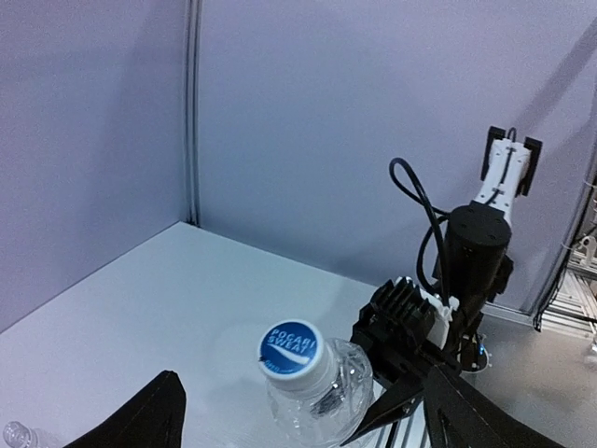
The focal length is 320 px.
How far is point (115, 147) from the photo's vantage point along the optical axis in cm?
63.8

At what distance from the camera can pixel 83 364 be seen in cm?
45.6

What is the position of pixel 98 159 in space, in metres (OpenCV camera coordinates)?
(-0.426, -0.131, 0.607)

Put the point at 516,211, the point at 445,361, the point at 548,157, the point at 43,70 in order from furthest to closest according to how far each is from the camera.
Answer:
the point at 516,211 > the point at 548,157 > the point at 43,70 > the point at 445,361

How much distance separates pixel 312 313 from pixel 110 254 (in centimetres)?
51.0

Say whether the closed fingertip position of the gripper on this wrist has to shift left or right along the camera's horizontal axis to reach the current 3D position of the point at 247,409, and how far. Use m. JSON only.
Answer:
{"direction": "left", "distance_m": 0.069}

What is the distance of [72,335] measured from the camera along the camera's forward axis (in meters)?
0.508

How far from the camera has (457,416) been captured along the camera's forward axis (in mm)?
65

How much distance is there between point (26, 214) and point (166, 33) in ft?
1.715

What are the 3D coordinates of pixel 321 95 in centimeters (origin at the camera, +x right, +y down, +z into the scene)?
(6.4, -26.8, 66.0)

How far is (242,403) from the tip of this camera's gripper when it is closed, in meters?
0.430

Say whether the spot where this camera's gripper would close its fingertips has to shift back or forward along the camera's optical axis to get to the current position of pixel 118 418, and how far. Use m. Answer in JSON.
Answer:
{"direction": "back", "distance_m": 0.031}

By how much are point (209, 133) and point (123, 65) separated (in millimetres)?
300

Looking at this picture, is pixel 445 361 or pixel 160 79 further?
pixel 160 79

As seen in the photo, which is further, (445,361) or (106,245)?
(106,245)

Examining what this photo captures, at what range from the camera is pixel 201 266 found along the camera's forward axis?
757 millimetres

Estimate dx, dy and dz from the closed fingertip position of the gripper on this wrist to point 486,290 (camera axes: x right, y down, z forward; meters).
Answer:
(0.175, 0.013, 0.153)

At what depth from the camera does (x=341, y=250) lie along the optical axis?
0.784 metres

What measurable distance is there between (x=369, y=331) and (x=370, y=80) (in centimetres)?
52.9

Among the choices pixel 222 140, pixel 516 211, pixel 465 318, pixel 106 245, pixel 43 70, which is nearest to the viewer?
pixel 465 318

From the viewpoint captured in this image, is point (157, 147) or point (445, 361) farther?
point (157, 147)

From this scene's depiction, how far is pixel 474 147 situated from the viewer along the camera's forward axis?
1.850ft

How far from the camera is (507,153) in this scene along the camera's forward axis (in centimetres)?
37.7

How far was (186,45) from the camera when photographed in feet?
2.353

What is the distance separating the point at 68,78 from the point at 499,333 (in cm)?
104.4

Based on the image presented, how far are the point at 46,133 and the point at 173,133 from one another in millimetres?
357

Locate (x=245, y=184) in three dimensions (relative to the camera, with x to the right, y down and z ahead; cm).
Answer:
(-12.1, -9.1, 83.1)
